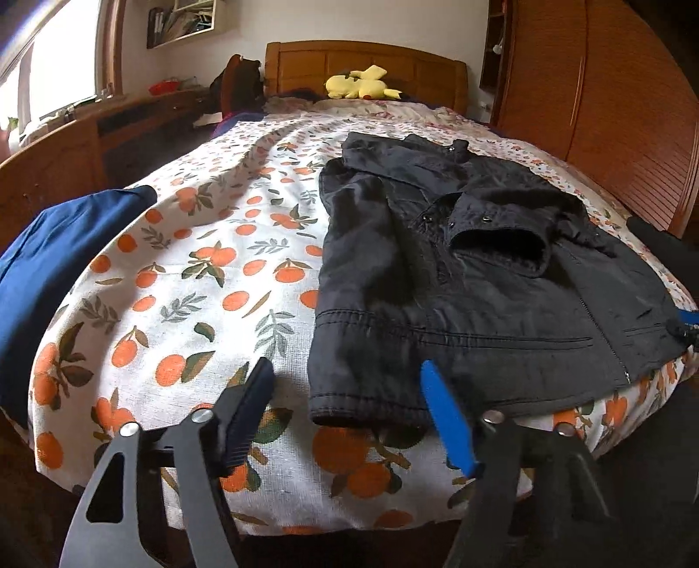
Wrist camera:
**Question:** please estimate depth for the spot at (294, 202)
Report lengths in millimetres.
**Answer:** The camera is 319 millimetres from the spot at (294, 202).

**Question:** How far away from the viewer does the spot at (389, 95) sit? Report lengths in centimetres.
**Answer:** The spot at (389, 95) sits about 134.0 centimetres away.

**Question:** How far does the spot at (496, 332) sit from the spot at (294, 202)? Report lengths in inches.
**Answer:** About 10.7 inches apart.

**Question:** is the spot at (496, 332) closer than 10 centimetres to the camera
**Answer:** Nope.

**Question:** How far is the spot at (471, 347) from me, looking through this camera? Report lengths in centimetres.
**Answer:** Roughly 13.3 centimetres.

